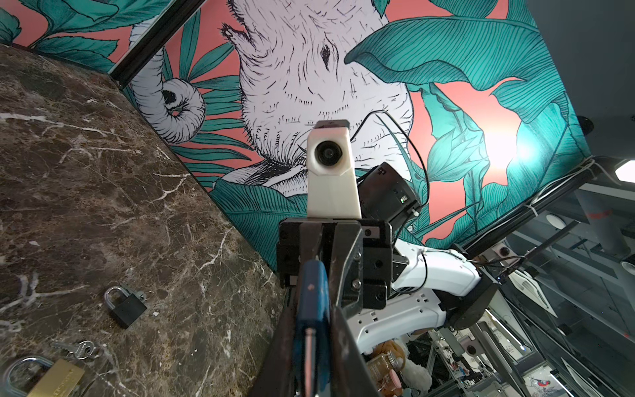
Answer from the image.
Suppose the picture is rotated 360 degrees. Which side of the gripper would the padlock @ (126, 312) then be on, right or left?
left

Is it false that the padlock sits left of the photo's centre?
no

